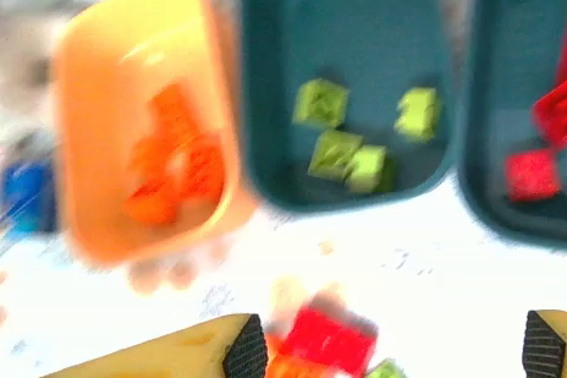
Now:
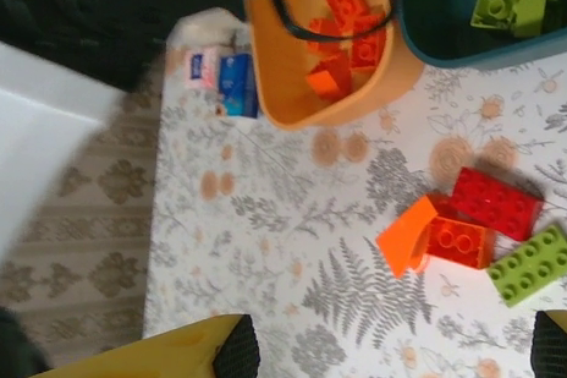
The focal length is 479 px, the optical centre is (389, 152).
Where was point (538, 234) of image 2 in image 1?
[374, 371]
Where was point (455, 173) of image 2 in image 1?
[291, 311]
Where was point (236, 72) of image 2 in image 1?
[30, 183]
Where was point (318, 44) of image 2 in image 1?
[142, 165]
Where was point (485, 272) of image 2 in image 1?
out of view
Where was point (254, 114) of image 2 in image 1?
[46, 235]
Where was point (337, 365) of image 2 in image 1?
out of view
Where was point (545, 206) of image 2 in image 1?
[379, 342]
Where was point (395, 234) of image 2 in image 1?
out of view
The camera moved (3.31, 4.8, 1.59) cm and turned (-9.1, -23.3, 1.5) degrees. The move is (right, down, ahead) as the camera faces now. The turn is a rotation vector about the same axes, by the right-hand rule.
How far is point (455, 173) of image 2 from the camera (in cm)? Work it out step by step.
Same point in image 1: (291, 311)
Lens distortion: small
With the camera's turn undone = (291, 311) rotated by (9.1, 23.3, -1.5) degrees = (492, 229)
Parallax in y = 229 - 173 = 56 px
Pixels from centre = 229 - 152 = 77 px
Depth = (focal length · move down - pixels from centre · move ahead) / parallax = (479 · 4.8 - 77 · 1.59) / 56 = (2299.2 - 122.43) / 56 = 2176.77 / 56 = 38.9 cm
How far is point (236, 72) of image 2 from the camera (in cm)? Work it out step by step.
Same point in image 1: (30, 183)
Lens distortion: too large to triangulate
Depth ≈ 54.4 cm
